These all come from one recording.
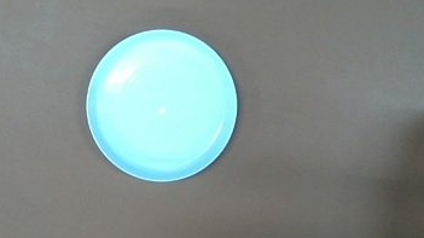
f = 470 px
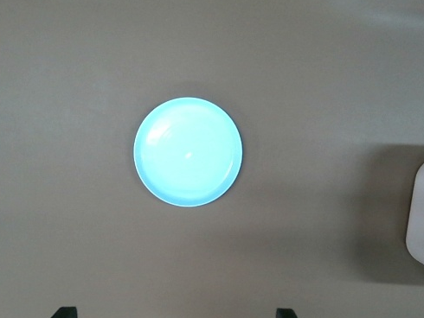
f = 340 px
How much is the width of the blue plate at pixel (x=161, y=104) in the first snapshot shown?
about 0.187 meters
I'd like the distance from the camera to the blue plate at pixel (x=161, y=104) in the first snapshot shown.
about 0.590 meters
